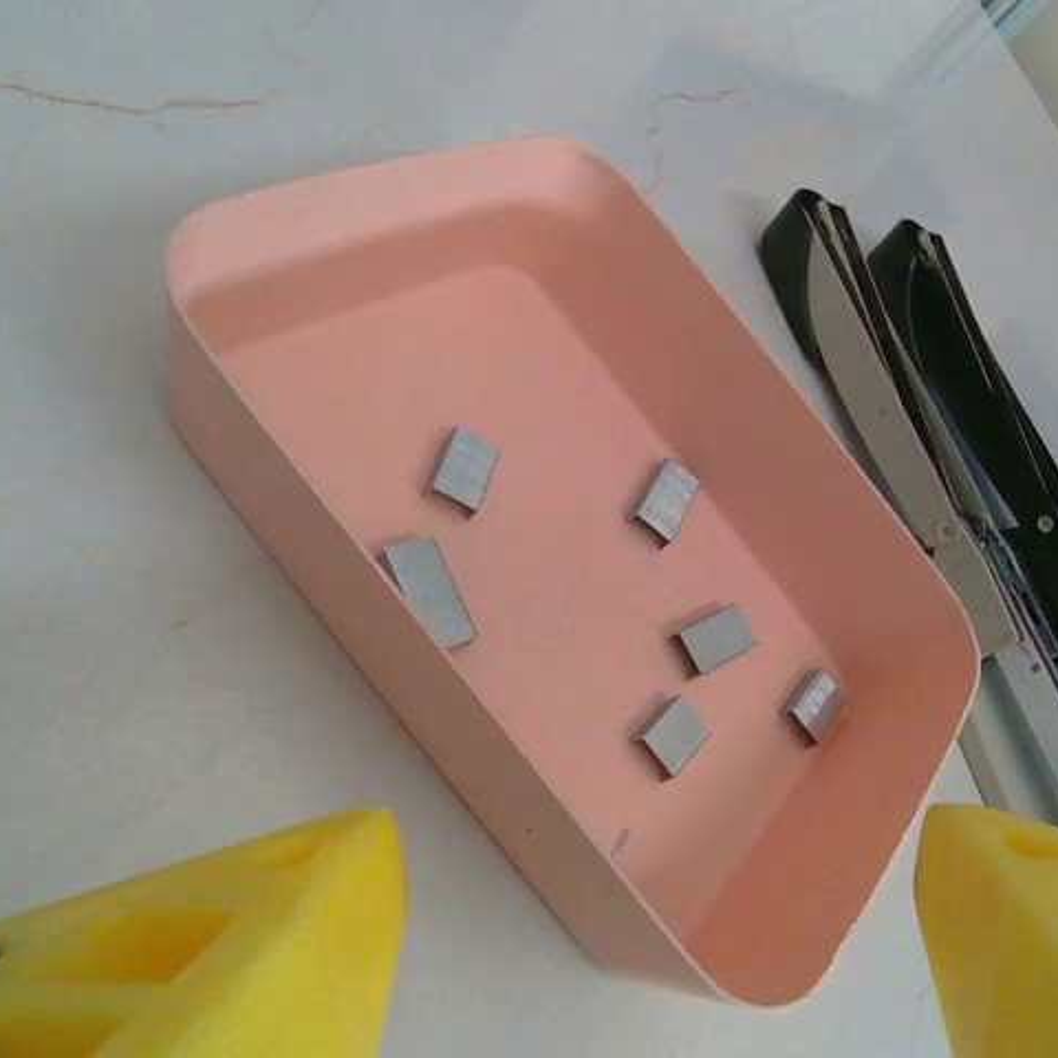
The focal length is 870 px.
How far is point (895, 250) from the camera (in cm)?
35.2
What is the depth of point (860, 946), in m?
0.219
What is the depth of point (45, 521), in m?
0.157
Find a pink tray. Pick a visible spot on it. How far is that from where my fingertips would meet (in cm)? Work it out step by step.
Where the fingertips would meet: pixel (661, 850), depth ≈ 9.4 cm
Pink tray: pixel (272, 463), depth ≈ 14.7 cm
Ahead = object depth − fingertip depth = 14.7 − 9.4 = 5.3 cm
Right of the fingertips ≈ -6.6 cm
Down from the fingertips ≈ -4.6 cm
Distance = √(ahead² + right² + down²) = √(5.3² + (-6.6)² + (-4.6)²) = 9.6 cm
